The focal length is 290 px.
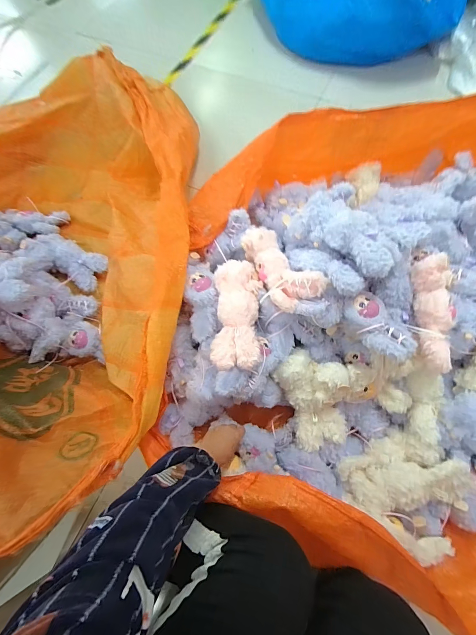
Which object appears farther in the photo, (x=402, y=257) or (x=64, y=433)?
(x=402, y=257)

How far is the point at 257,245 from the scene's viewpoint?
24.69 inches

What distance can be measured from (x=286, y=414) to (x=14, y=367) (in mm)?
681

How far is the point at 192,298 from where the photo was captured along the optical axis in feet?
2.11

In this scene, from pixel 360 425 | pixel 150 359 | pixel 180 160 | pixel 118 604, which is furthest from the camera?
pixel 180 160

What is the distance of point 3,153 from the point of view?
966mm

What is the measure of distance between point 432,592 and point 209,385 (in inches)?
19.17

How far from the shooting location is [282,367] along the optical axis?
24.30 inches

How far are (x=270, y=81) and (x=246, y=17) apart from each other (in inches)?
14.30

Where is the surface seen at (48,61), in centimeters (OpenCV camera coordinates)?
(-91.4, -123.6, 137.6)

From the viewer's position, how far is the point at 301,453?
0.63 m

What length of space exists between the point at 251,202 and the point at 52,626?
790 millimetres

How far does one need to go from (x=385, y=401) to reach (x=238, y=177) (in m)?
0.64

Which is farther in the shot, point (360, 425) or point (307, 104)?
point (307, 104)

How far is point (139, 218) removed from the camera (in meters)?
0.83

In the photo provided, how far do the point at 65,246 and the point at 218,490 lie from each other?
0.81 meters

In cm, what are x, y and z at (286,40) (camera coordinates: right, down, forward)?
(20.3, -116.9, 120.6)

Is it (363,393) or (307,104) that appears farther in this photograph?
(307,104)

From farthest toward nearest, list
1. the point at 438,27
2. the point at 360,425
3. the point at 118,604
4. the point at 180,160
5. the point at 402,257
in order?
1. the point at 438,27
2. the point at 180,160
3. the point at 360,425
4. the point at 402,257
5. the point at 118,604

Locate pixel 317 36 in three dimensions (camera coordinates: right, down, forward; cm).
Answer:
(30.6, -107.5, 109.3)

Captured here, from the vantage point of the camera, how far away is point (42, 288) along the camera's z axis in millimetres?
749

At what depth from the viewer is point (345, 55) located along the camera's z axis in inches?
44.41

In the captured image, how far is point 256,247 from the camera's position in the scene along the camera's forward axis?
631 mm
